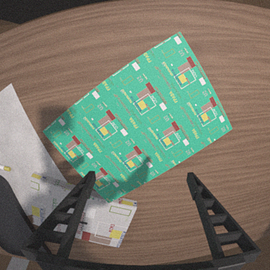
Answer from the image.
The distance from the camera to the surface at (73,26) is 0.23 m.
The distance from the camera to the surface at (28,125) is 0.28 m.
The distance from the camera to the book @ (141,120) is 0.25 m.
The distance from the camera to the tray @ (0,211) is 0.36 m.
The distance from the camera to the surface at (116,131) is 0.26 m.
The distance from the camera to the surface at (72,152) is 0.27 m.
